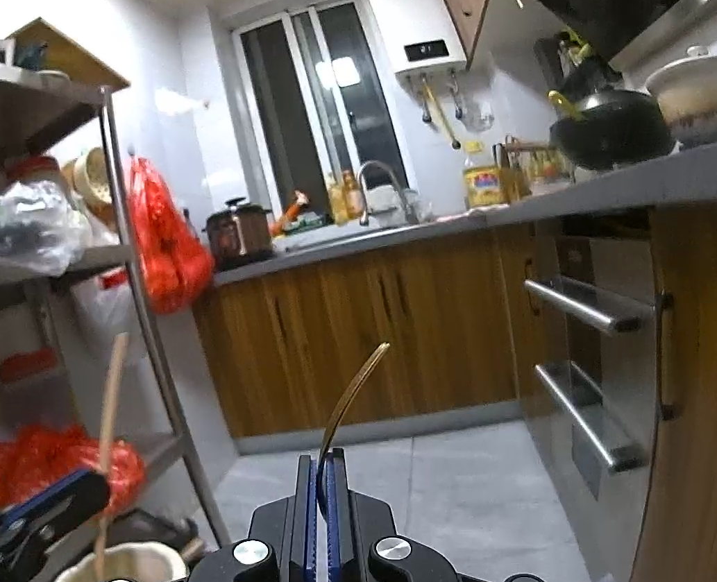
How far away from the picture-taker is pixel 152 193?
1.36 m

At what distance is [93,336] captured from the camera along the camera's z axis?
0.95 metres

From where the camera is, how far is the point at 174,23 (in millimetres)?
1904

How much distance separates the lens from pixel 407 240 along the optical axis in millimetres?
1502

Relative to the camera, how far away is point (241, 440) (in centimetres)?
170.3

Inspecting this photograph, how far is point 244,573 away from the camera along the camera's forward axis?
0.210 ft

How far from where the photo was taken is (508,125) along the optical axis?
1.77 metres

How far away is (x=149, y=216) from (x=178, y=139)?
68.3cm

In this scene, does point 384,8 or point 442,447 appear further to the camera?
point 384,8

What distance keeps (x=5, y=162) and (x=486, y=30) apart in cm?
167.7

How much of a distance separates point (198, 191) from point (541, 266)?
1.60 metres

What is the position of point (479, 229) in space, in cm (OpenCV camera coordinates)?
(42.2, -22.4, 145.6)

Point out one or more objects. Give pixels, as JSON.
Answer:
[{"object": "thin gold metal fork", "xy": [352, 392]}]

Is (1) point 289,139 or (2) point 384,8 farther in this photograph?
(1) point 289,139

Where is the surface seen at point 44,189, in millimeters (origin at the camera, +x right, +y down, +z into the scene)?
(-511, -195, 562)

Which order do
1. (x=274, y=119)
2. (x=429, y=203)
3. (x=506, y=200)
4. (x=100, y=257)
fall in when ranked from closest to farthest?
1. (x=100, y=257)
2. (x=506, y=200)
3. (x=429, y=203)
4. (x=274, y=119)

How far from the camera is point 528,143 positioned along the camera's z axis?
1.15 meters

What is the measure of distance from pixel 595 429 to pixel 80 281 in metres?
1.12
